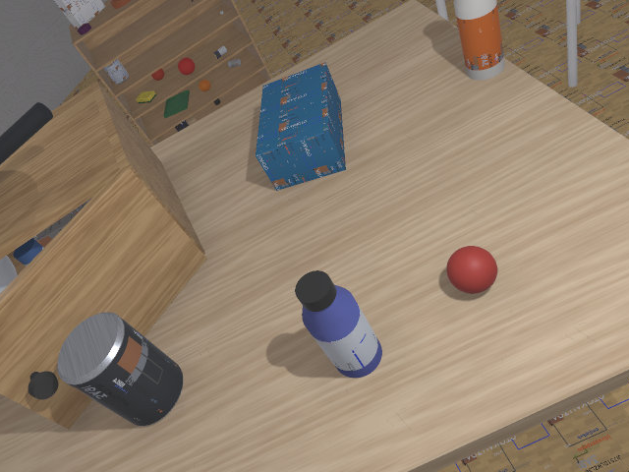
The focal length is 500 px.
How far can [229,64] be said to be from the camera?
2.60 meters

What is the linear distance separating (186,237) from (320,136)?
0.663 ft

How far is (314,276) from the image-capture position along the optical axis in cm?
39.9

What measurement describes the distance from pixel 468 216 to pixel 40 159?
20.44 inches

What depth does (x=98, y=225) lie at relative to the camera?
0.51m

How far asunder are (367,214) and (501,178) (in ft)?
0.48

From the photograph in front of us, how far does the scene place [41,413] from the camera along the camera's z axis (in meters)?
0.51

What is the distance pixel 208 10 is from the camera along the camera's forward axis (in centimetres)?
248.4

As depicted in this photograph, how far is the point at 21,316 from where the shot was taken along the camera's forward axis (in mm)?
469

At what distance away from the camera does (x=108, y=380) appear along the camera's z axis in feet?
1.44

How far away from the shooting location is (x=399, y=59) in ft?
2.49

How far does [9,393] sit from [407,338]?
0.39m

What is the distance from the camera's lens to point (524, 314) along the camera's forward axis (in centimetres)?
44.2

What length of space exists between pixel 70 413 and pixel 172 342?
0.13 metres

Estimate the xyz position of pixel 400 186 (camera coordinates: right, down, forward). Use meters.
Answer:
(0.099, -0.057, 0.592)

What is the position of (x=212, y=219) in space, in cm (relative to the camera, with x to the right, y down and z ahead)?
(-13.9, -2.2, 68.3)

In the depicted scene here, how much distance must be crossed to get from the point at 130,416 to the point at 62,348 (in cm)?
9.4

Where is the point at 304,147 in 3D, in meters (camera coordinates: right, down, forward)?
(-0.013, -0.109, 0.616)
